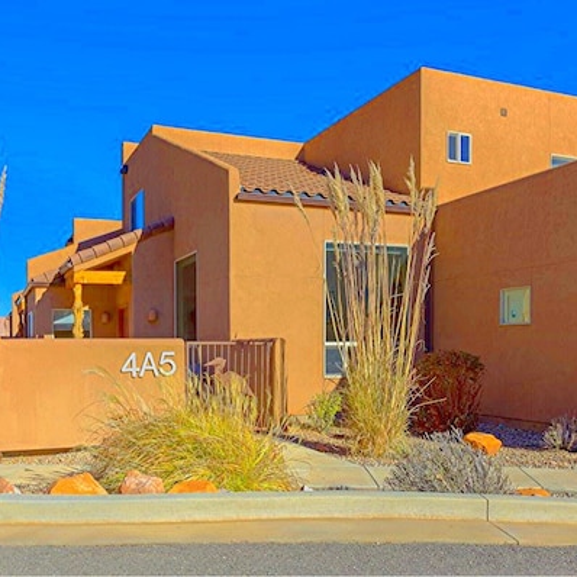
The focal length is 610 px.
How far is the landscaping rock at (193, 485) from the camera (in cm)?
448.8
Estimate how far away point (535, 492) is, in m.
4.934
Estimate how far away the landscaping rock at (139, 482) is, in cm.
448.8
